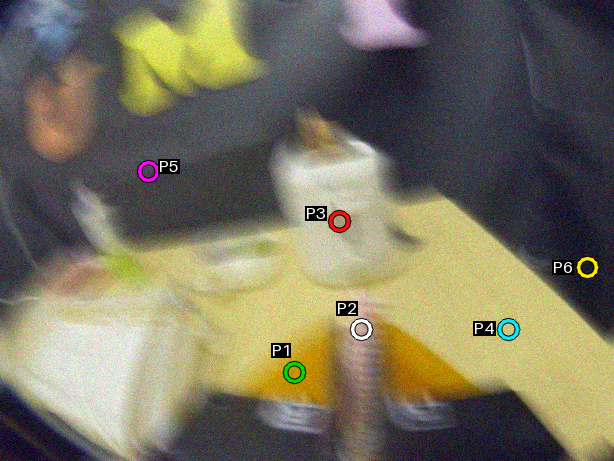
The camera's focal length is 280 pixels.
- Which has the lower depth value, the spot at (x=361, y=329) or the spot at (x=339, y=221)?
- the spot at (x=361, y=329)
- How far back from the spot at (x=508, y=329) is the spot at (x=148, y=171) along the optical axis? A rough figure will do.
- 0.40 m
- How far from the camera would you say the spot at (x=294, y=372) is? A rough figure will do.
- 0.10 m
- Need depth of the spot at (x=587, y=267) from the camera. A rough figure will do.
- 0.44 m
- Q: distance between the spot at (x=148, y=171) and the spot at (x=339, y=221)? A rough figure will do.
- 0.55 m
